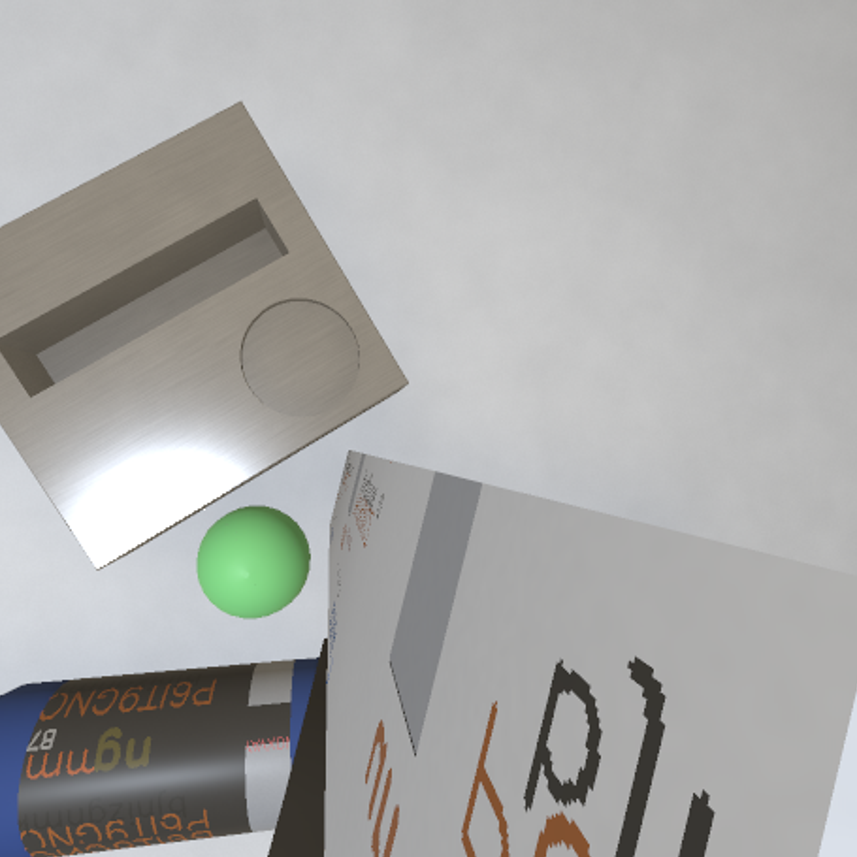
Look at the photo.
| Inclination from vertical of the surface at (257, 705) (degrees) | 37° |
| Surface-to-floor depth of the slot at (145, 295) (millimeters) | 24 millimetres |
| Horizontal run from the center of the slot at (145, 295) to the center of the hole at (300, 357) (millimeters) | 55 millimetres |
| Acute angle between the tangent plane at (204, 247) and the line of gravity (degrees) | 0° |
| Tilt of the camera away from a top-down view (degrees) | 11° |
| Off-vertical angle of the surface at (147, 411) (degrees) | 90° |
